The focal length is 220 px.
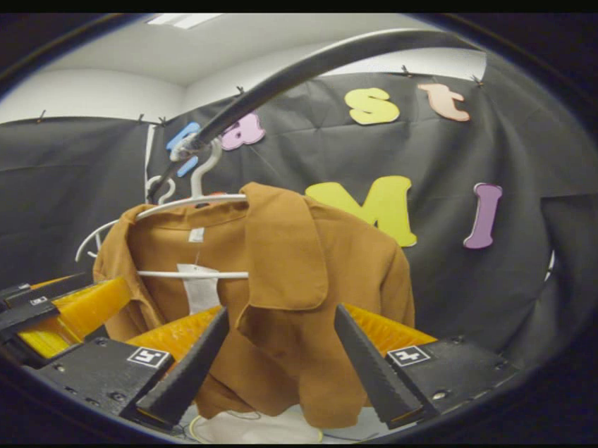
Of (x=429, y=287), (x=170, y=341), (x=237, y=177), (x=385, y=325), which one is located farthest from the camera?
(x=237, y=177)

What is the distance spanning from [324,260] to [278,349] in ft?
0.472

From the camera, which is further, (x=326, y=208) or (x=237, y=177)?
(x=237, y=177)

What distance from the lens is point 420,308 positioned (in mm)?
641

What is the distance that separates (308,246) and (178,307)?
20.1cm

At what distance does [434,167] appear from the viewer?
559 millimetres

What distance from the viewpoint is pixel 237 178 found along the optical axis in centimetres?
85.0

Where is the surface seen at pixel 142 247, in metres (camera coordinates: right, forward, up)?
(-0.194, 0.211, -0.028)

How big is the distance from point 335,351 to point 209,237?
20.0 cm

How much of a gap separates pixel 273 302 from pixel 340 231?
0.327 feet

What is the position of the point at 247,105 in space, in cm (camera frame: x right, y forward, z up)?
(-3.1, 11.7, 9.2)

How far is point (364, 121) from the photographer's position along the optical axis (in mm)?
635

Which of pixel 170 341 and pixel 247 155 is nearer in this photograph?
pixel 170 341

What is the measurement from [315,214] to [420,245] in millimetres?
582

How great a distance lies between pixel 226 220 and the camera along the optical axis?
0.221 m

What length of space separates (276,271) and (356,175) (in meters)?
0.592

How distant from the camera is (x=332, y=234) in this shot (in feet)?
0.677

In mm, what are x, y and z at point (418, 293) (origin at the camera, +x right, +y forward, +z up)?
(445, 640, -267)

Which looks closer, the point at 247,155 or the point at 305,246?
the point at 305,246

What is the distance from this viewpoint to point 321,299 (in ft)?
0.605

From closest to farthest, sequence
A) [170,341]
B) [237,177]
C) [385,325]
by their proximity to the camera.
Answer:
[170,341], [385,325], [237,177]

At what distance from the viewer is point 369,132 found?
2.089 ft

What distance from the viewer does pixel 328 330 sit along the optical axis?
0.629 ft
